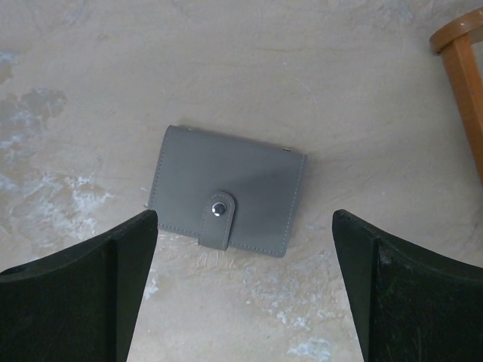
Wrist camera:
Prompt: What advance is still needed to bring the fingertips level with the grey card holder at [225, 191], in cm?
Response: 4.8

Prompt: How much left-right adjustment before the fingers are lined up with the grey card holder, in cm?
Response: left: 1.4

